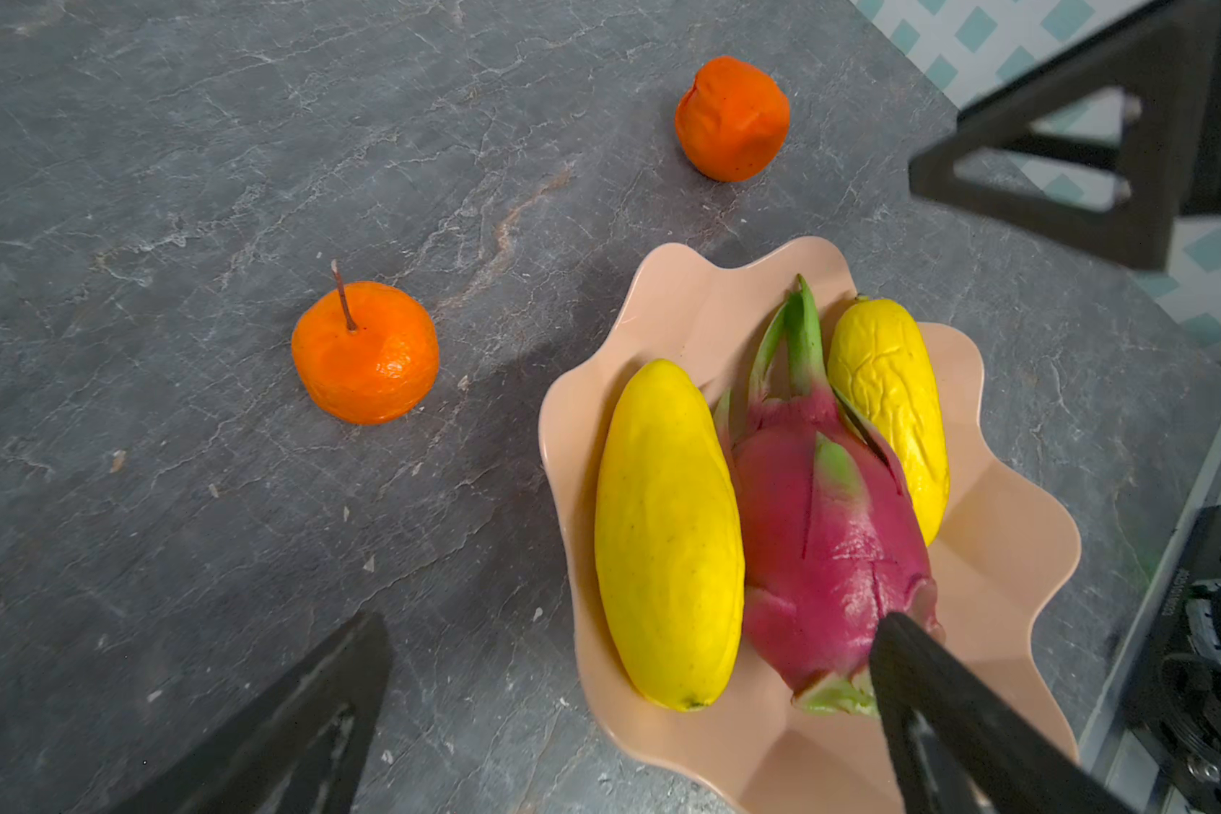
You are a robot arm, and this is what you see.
Would it be a mistake to say the magenta dragon fruit near <837, 563> is farther from the camera than the small orange near <731, 112>?
Answer: yes
Comparing closeness to the camera, which of these claims is a mistake: the small orange near <731, 112> is nearer or the magenta dragon fruit near <837, 563> is nearer?
Answer: the small orange is nearer
